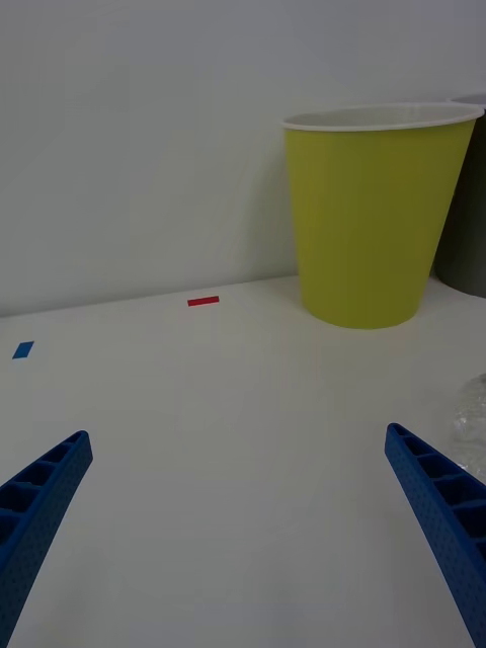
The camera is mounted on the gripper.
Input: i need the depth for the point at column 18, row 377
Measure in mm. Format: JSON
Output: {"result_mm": 472}
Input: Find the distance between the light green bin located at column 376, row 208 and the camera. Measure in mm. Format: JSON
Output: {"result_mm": 400}
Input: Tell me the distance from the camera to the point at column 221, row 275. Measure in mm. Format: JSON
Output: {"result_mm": 625}
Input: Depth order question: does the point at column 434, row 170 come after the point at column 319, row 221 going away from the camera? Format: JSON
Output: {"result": false}
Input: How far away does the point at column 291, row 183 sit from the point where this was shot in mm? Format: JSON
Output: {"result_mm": 460}
